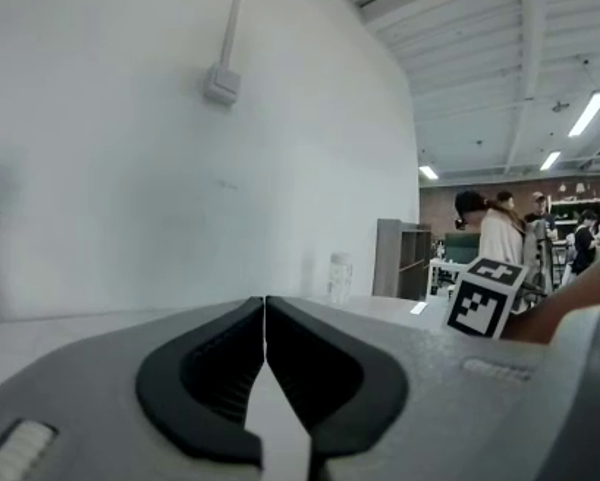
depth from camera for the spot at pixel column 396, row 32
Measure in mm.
~1330 mm
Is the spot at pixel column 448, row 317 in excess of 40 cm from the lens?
no
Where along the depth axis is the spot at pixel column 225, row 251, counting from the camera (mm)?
~568 mm
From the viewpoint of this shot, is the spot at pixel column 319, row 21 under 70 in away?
yes
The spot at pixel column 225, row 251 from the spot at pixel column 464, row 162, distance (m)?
~5.65 m
